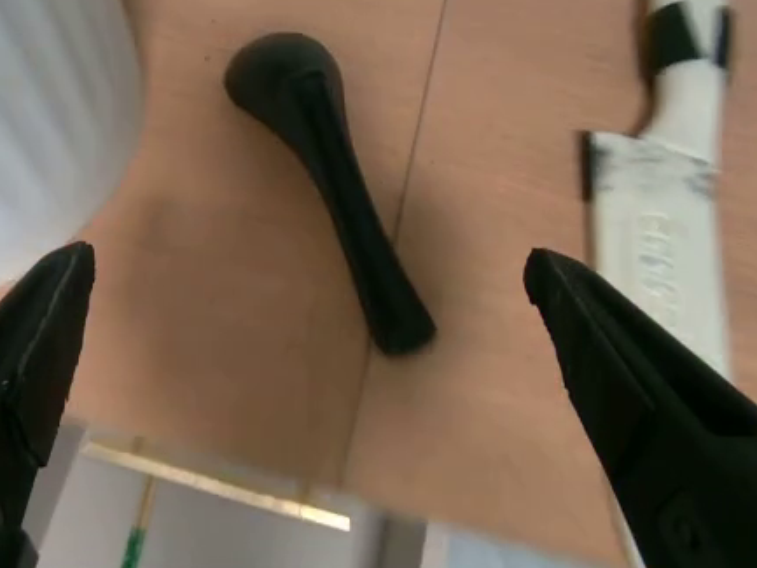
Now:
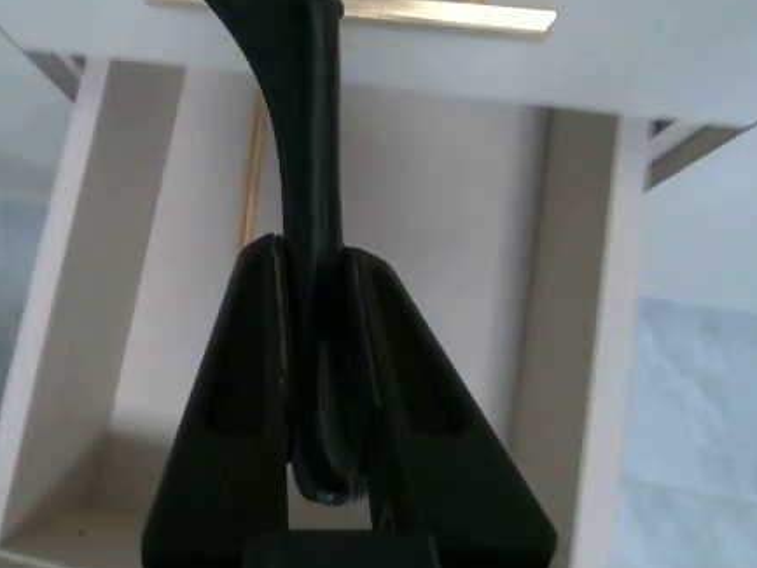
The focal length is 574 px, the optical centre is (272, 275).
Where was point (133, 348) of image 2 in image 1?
out of view
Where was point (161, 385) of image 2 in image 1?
out of view
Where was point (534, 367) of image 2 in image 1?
out of view
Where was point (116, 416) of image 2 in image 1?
out of view
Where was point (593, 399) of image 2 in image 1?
out of view
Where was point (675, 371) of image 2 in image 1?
out of view
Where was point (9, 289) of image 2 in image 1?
out of view
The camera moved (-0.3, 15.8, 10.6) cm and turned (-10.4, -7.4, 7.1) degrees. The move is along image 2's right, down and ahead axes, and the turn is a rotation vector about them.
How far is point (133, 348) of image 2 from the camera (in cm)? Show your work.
Match in image 1: out of view, so can't triangulate
Depth by eye ≈ 46.5 cm
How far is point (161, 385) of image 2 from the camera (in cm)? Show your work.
Match in image 1: out of view, so can't triangulate
Depth by eye ≈ 46.4 cm
